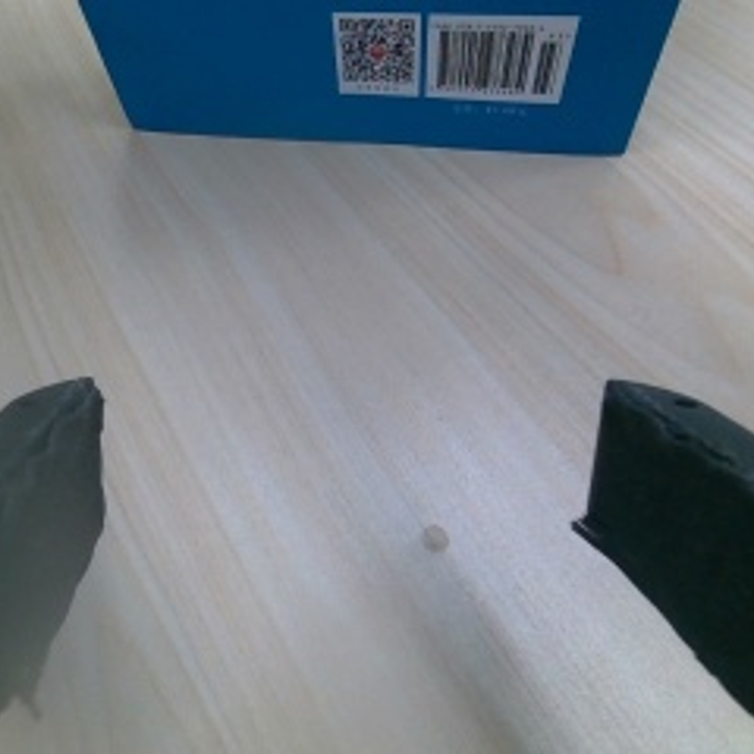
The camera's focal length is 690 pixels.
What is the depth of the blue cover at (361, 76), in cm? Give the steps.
True size ≈ 16.8 cm
Edges: (111, 76), (648, 76)
Size in pixels = 648 - 111 = 537 px
Distance from the camera = focal length * true size / size in pixels = 690 * 16.8 / 537 = 21.6 cm
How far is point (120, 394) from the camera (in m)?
0.20
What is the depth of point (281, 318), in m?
0.20
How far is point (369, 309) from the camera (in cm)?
19.9
